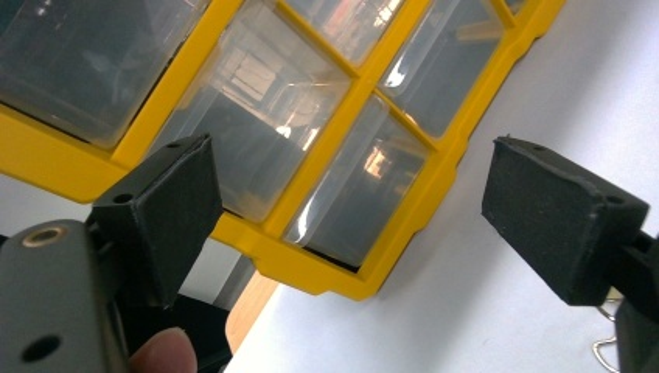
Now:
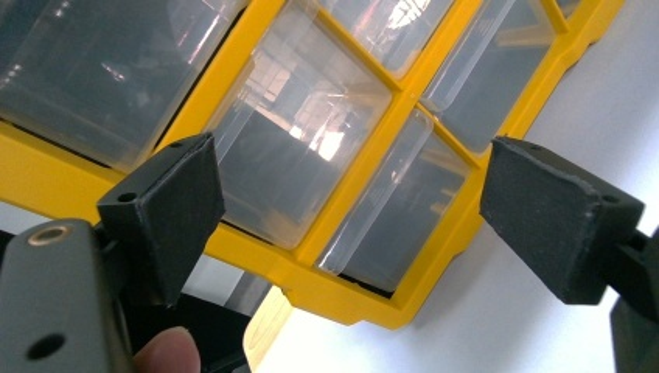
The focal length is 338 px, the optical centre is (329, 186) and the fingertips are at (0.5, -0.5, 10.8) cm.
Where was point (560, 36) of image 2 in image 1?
[508, 30]
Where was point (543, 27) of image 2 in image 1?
[493, 22]
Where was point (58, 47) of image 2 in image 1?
[40, 38]
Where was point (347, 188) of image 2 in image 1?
[310, 166]
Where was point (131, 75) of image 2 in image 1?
[108, 61]
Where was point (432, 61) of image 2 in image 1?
[388, 50]
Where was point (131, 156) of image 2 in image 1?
[107, 133]
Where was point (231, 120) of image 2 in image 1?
[198, 101]
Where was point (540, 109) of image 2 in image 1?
[492, 97]
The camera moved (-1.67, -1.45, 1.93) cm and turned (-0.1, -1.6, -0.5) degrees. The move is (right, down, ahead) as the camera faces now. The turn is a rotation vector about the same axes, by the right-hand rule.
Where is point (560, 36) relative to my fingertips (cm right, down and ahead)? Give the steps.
Same point in image 1: (508, 30)
Lens distortion: small
Corrected for the turn = (508, 30) rotated by (0.1, 1.6, 0.5) degrees = (522, 28)
Shift in x = 522 - 560 = -38 px
Pixels from centre = 522 - 329 = 193 px
Depth = (focal length · move right - pixels from centre · move ahead) / shift = (338 · (-1.67) - 193 · 1.93) / (-38) = (-564.46 - 372.49) / (-38) = -936.95 / (-38) = 24.7 cm
Right of the camera ≈ 17.1 cm
Down from the camera ≈ -11.0 cm
Offset = (right, down, depth) - fingertips = (17.1, -11.0, 24.7) - (0.5, -0.5, 10.8) = (16.6, -10.5, 13.9) cm
Is that point where the fingertips would close? no
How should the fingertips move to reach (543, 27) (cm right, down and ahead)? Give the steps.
Same point in image 1: (493, 22)
Lens distortion: small
Corrected for the turn = (493, 22) rotated by (0.1, 1.6, 0.5) degrees = (506, 20)
Shift in x = 506 - 543 = -37 px
Pixels from centre = 506 - 329 = 177 px
Depth = (focal length · move right - pixels from centre · move ahead) / shift = (338 · (-1.67) - 177 · 1.93) / (-37) = (-564.46 - 341.61) / (-37) = -906.07 / (-37) = 24.5 cm
Right of the camera ≈ 15.7 cm
Down from the camera ≈ -11.7 cm
Offset = (right, down, depth) - fingertips = (15.7, -11.7, 24.5) - (0.5, -0.5, 10.8) = (15.2, -11.2, 13.7) cm
Is that point where the fingertips would close? no
